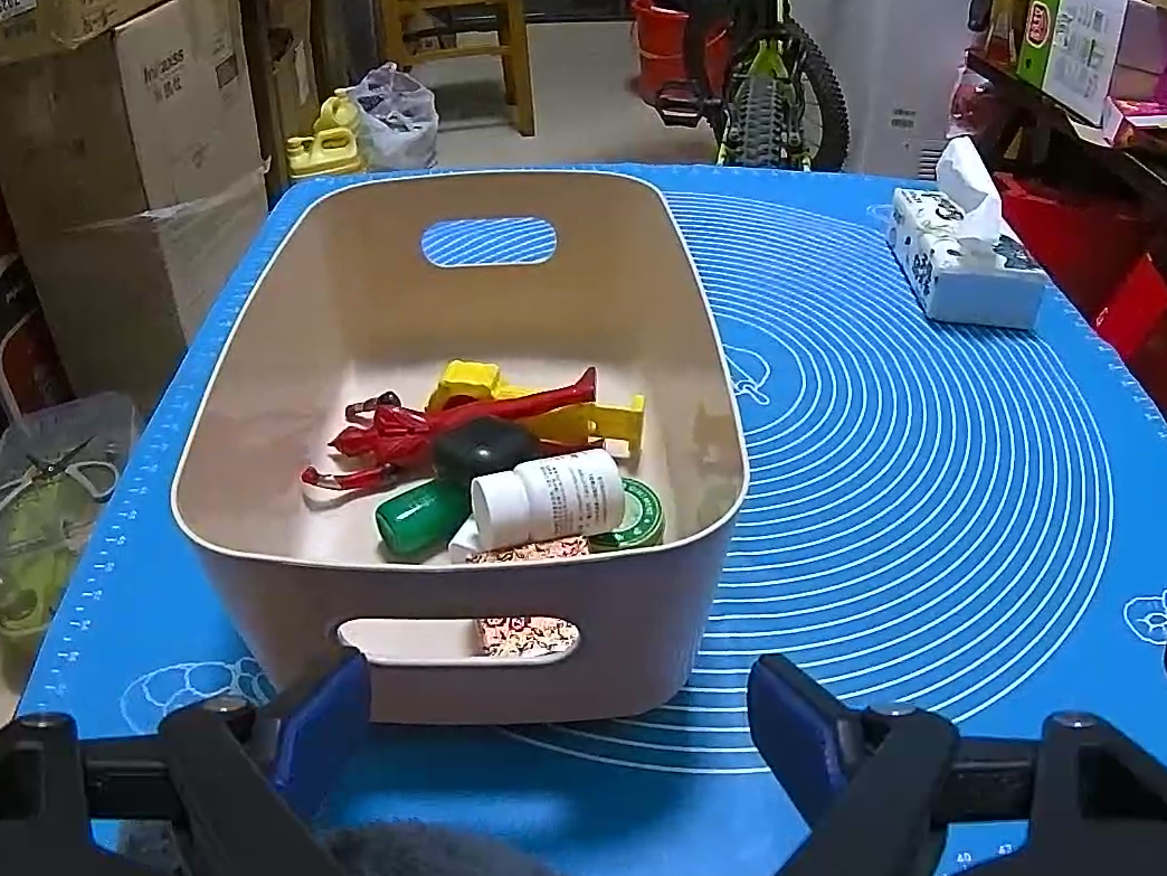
Figure out the length of the small white bottle. (in metres) Just the number. 0.065
narrower than 0.016 meters, the small white bottle? Answer yes or no. no
Is it the small white bottle or the yellow toy at (584,425) that's closer to the camera? small white bottle
Say how far the small white bottle at (559,496) is from the yellow toy at (584,425). (in metres) Just the number. 0.088
